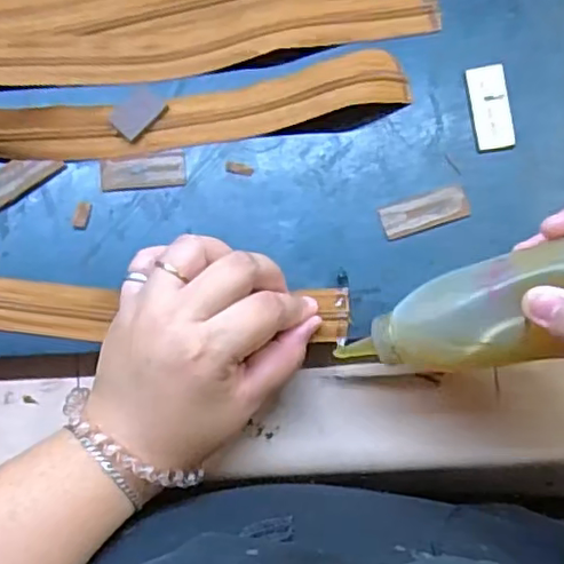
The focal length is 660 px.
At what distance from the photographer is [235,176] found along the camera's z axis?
386 mm

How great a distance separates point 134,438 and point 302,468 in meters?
0.11

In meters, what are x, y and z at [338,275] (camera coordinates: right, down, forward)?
(0.032, -0.004, 0.377)

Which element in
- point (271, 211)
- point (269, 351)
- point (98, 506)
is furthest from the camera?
point (271, 211)

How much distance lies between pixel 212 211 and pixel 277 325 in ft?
0.30

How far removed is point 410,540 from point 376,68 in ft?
0.83

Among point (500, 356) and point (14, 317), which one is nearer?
point (500, 356)

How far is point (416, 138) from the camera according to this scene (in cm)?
39.0

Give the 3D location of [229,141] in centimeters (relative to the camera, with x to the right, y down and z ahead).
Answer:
(-3.1, -8.2, 39.2)

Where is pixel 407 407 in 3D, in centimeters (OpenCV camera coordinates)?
(7.3, 7.3, 38.6)

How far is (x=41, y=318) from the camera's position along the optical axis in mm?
371

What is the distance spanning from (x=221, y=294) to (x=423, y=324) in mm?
100

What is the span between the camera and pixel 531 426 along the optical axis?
0.39m

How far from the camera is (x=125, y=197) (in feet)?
1.25

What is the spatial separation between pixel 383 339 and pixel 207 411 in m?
0.10

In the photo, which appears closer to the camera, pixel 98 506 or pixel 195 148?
pixel 98 506

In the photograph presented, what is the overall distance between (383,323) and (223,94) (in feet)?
0.54

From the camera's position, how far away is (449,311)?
320 mm

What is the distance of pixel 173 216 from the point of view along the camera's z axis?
38.1 centimetres

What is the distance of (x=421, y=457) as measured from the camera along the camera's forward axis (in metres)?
0.39

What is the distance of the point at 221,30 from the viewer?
394 mm

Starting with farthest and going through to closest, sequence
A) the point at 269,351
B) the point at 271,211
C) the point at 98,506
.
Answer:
1. the point at 271,211
2. the point at 269,351
3. the point at 98,506

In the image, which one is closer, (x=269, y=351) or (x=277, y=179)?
(x=269, y=351)
